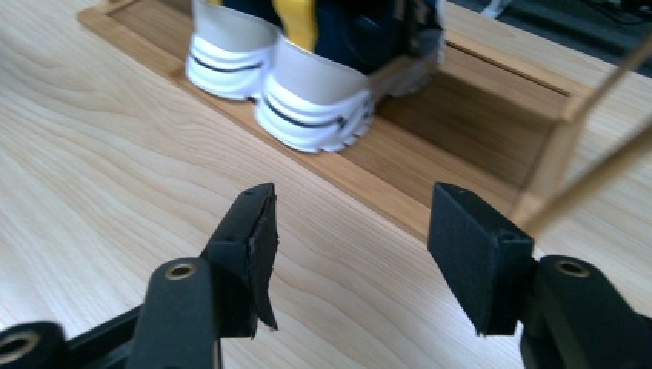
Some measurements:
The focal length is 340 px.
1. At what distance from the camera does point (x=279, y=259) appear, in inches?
Estimated at 8.7 inches.
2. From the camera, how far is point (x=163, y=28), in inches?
About 13.5 inches.
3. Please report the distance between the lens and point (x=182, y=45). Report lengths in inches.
Point (x=182, y=45) sits about 12.9 inches away.
